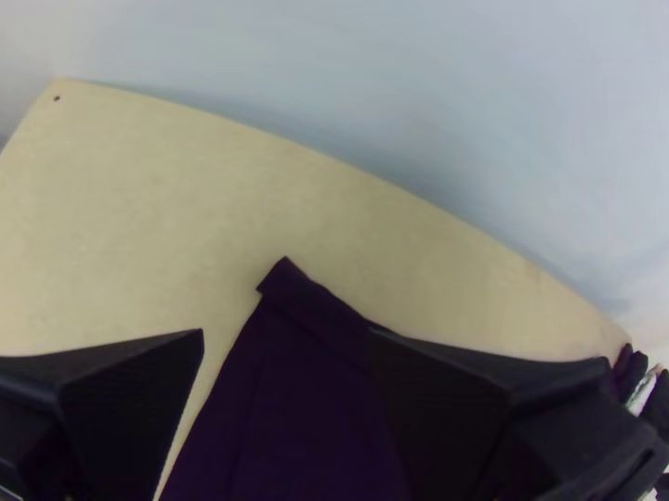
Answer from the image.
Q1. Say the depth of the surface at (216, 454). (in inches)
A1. 6.7 in

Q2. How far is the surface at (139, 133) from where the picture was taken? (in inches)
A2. 8.6 in

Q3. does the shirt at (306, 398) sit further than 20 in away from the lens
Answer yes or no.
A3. no

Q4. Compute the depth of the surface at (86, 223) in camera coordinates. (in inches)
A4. 7.2 in

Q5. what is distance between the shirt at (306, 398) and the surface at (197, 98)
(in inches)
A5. 10.4 in

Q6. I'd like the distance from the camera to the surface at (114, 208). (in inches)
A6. 7.6 in

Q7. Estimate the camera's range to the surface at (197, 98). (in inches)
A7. 9.7 in

